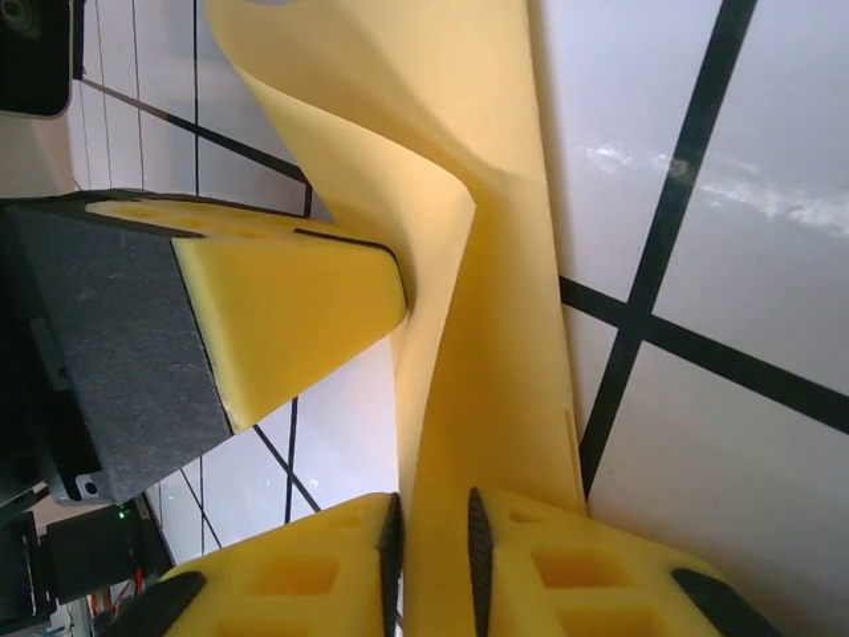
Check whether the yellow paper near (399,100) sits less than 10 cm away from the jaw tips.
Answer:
Yes
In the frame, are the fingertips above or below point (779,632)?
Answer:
Above
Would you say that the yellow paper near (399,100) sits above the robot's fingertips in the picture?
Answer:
Yes
